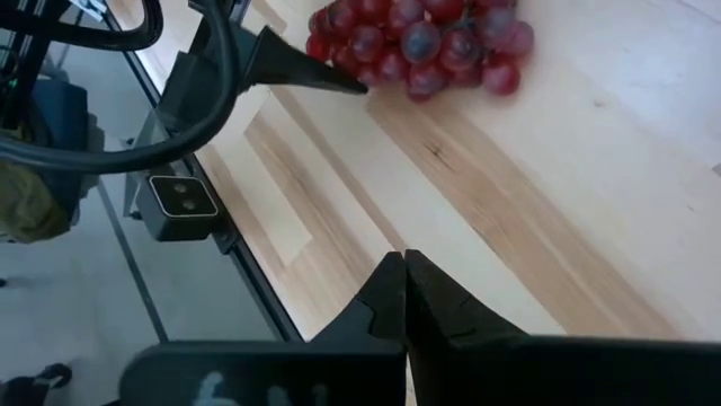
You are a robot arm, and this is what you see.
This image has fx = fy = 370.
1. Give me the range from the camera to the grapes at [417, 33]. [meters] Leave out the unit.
0.185
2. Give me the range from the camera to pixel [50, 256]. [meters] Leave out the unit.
2.301
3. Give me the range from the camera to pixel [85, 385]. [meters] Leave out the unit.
2.008
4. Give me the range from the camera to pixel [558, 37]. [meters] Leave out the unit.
0.179
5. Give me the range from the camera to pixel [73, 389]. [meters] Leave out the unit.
2.075
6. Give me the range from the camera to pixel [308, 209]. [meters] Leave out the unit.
0.256
